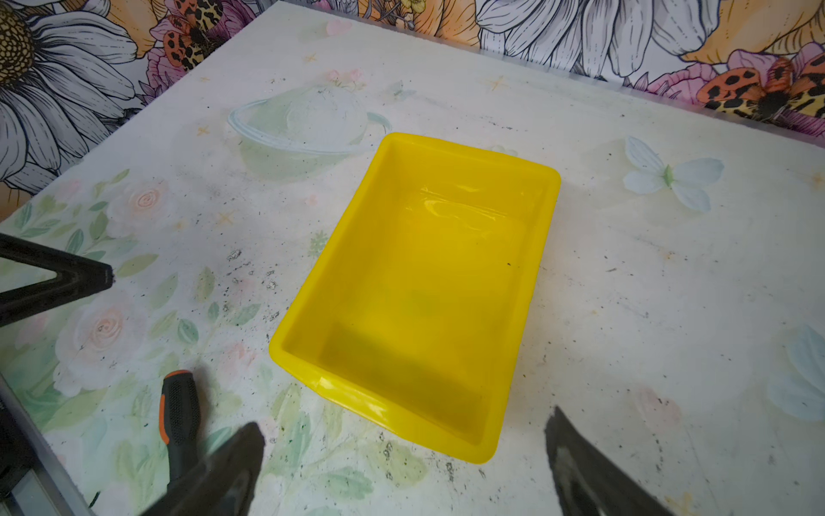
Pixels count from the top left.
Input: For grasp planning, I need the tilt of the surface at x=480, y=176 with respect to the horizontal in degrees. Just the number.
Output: 90
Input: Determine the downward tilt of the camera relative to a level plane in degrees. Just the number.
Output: 62
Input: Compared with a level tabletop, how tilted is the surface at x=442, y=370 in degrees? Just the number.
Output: 0
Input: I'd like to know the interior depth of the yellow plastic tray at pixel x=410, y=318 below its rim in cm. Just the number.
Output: 7
